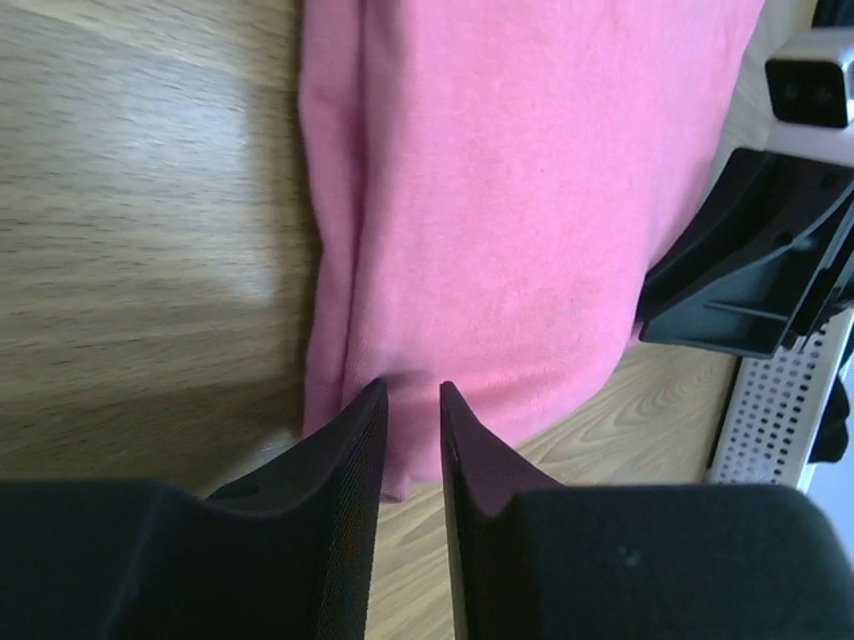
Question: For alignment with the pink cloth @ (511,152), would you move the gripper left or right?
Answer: Right.

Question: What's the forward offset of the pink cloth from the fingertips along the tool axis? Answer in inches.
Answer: About 2.3 inches.

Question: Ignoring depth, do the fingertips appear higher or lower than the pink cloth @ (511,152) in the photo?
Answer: Lower.

